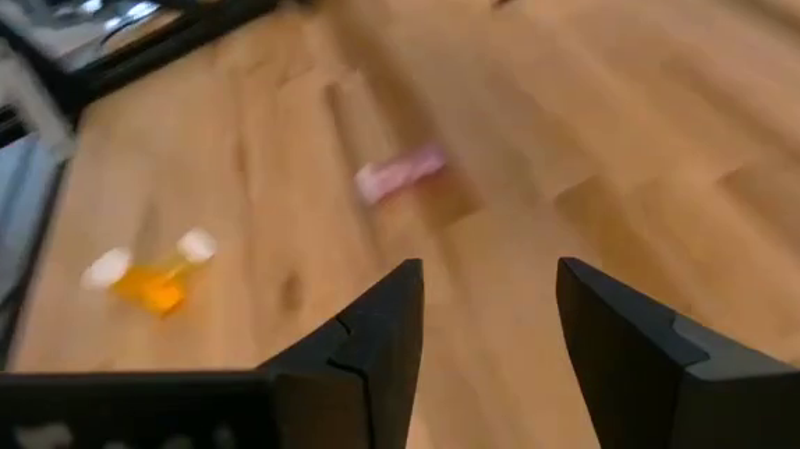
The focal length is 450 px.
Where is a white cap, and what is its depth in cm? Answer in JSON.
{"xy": [197, 246], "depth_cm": 36.2}
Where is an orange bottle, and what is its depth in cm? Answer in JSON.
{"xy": [149, 283], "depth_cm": 33.5}
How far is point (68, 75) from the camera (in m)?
0.568
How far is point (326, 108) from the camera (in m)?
0.442
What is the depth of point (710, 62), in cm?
33.7
